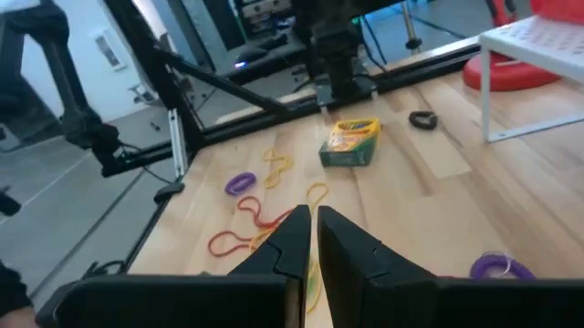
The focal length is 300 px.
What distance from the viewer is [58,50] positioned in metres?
0.618

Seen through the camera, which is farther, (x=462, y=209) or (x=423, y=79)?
(x=423, y=79)

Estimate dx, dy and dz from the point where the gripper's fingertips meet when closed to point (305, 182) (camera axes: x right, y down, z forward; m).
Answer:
(0.013, 0.007, 0.334)

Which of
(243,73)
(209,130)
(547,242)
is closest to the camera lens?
(547,242)

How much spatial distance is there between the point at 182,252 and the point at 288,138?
0.970 ft

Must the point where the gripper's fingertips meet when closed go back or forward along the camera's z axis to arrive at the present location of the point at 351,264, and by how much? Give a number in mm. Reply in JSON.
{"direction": "back", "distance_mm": 41}

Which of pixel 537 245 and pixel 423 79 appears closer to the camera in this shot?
pixel 537 245

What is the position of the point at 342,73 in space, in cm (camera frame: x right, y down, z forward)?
(11.0, -19.0, 60.7)

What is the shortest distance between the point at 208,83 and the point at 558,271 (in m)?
0.613

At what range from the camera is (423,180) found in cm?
36.3

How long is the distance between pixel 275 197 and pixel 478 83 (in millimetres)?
394

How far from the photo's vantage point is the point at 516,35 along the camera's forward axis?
0.940 ft

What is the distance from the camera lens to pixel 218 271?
1.156 feet

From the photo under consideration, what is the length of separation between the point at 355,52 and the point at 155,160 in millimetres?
524

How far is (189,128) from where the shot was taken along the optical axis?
2.234ft

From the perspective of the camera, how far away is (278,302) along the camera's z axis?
3.5 centimetres

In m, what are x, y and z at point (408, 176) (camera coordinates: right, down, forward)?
(0.153, 0.014, 0.379)

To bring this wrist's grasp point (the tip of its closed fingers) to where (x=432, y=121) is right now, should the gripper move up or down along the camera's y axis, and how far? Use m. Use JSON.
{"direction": "up", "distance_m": 0.086}

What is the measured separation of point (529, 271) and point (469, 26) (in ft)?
10.758

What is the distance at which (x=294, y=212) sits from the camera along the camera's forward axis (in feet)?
0.323

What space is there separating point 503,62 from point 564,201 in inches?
12.27

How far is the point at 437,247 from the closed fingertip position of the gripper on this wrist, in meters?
0.224

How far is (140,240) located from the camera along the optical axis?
1.509 feet

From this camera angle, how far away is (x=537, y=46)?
0.253 m

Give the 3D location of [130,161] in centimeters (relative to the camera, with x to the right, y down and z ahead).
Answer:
(-39.6, -1.0, 73.2)

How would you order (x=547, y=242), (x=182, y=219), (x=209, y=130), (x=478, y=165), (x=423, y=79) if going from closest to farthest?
(x=547, y=242) → (x=478, y=165) → (x=182, y=219) → (x=423, y=79) → (x=209, y=130)

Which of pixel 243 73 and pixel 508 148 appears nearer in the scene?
pixel 508 148
